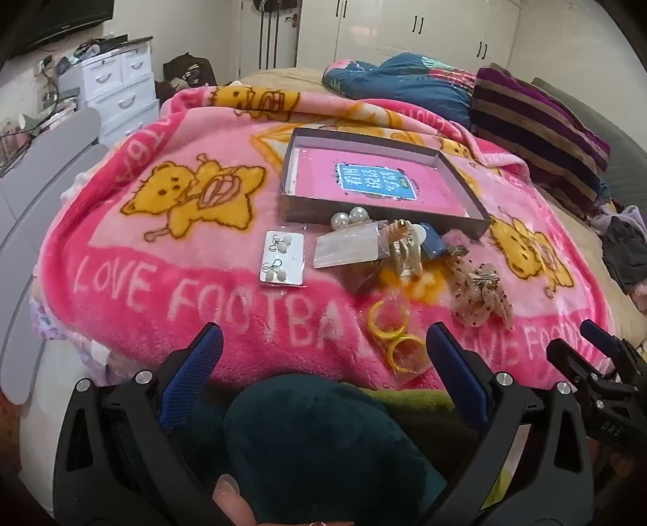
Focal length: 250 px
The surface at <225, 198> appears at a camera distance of thirty-one centimetres.
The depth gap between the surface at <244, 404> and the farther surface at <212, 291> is seven centimetres.
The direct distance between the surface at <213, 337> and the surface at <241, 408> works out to ten centimetres.
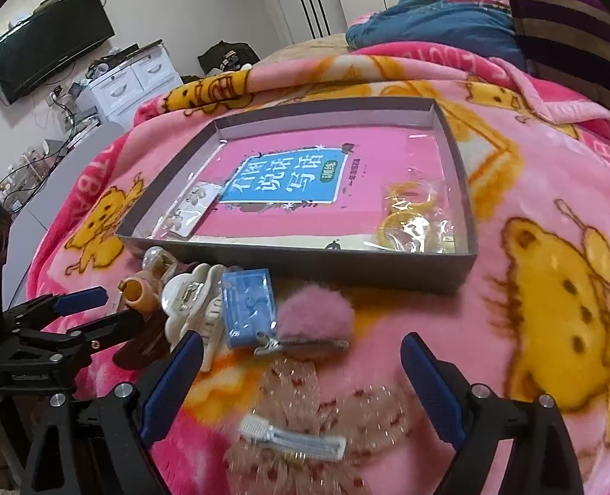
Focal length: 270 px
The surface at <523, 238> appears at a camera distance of fifteen centimetres.
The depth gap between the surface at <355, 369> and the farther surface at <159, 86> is one hundred one centimetres.
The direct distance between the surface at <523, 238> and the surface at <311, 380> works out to eighteen centimetres.
